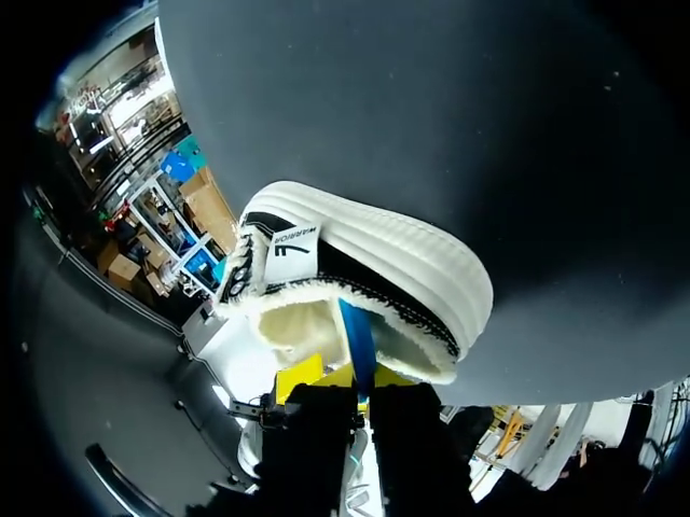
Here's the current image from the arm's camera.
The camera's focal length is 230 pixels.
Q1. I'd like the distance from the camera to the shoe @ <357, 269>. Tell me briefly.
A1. 10.0 centimetres, roughly.

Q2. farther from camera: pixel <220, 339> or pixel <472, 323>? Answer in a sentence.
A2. It's pixel <220, 339>.

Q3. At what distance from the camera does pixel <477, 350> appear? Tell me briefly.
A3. Roughly 15.5 centimetres from the viewpoint.

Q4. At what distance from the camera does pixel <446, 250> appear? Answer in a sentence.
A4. The camera is 9.0 centimetres from pixel <446, 250>.

